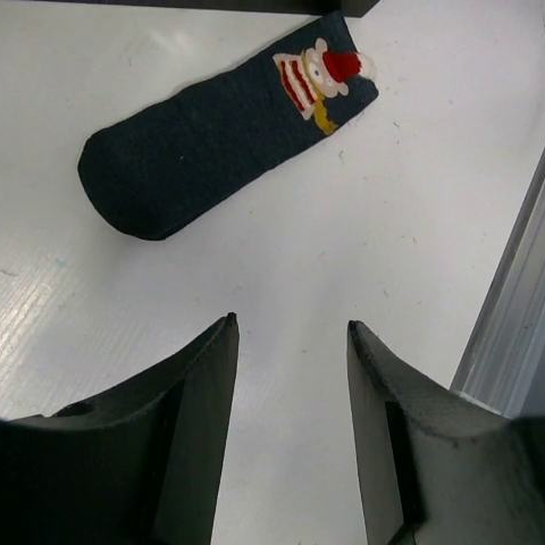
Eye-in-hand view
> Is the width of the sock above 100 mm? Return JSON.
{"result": false}
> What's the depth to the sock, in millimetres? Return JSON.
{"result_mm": 308}
